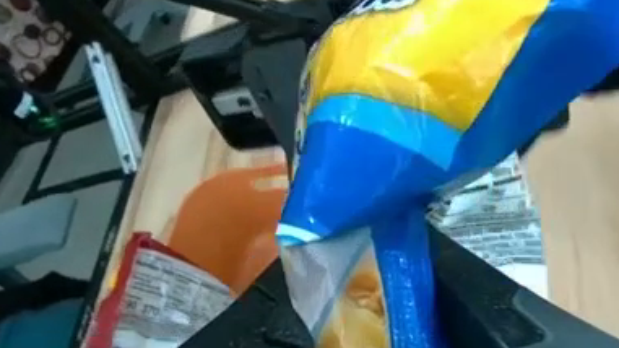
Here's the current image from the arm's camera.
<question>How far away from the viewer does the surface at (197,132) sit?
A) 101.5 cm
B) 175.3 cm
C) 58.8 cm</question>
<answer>C</answer>
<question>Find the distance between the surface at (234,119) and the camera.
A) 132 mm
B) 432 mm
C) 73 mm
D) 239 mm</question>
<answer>D</answer>
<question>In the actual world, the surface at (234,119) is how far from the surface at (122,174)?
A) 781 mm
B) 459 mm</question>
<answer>B</answer>
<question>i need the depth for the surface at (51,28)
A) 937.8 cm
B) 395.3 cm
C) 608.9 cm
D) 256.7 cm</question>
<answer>D</answer>
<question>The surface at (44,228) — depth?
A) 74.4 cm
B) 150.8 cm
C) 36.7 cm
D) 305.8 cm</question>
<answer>A</answer>
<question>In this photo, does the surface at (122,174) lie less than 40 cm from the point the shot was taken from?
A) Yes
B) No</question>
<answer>B</answer>
